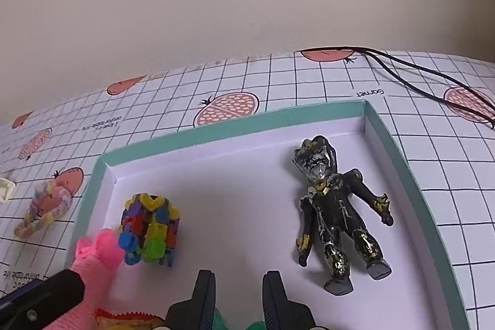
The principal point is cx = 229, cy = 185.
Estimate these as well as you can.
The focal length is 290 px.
Give the multicoloured block toy's coordinates in the camera frame, in m, with axes x right, y down, z forward.

(-0.051, 0.016, 0.172)

